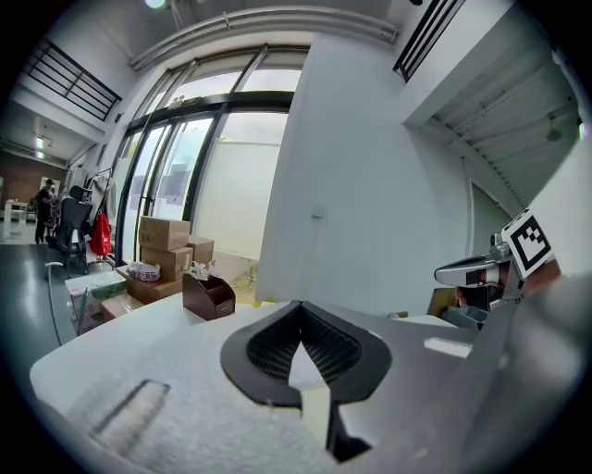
Depth-wise, which is further back, the point at (276, 265) or the point at (201, 139)?

The point at (201, 139)

Is the point at (289, 241) nearer the camera than the point at (245, 143), or is it the reverse?

The point at (289, 241)

How far from the point at (289, 241) is the point at (276, 265), in cm?

20cm

What depth would a depth sensor at the camera report for the point at (265, 236), in cm?

97cm

